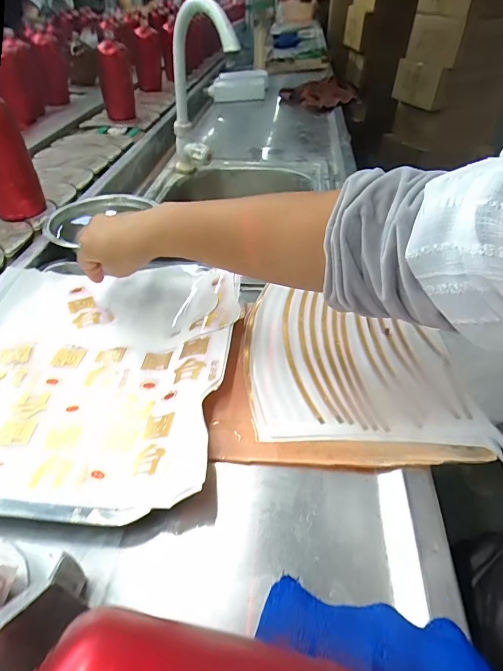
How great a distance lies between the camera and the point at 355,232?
286 millimetres

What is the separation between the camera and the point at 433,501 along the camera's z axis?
31.7 centimetres

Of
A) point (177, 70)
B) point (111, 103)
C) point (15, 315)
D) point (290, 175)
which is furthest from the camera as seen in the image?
point (111, 103)

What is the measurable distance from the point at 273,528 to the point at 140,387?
185 millimetres

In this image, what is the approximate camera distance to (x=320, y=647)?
8.16 inches

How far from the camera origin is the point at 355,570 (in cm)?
27.7

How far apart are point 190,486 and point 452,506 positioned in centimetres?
38.1

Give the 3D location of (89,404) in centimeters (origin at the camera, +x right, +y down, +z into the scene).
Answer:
(-15.7, 6.6, 38.2)

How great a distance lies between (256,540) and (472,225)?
25.5 centimetres

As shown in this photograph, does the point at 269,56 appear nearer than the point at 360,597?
No

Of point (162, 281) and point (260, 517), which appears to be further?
point (162, 281)

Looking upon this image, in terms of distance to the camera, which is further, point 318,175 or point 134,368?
point 318,175

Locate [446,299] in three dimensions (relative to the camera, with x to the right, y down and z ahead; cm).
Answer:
(12.1, -2.2, 24.5)

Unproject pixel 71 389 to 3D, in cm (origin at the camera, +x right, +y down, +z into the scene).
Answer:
(-18.1, 5.5, 39.8)

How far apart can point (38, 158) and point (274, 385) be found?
80.0cm

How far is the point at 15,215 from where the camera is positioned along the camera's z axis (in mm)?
649

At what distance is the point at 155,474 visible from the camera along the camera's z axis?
31.1 centimetres

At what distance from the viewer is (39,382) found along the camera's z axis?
0.40 metres

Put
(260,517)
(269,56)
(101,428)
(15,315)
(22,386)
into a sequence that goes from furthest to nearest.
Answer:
(269,56)
(15,315)
(22,386)
(101,428)
(260,517)

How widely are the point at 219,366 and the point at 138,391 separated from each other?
0.275 feet

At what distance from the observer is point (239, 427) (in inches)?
14.35

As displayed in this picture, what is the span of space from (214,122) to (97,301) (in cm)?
93.8

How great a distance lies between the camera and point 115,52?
1020mm
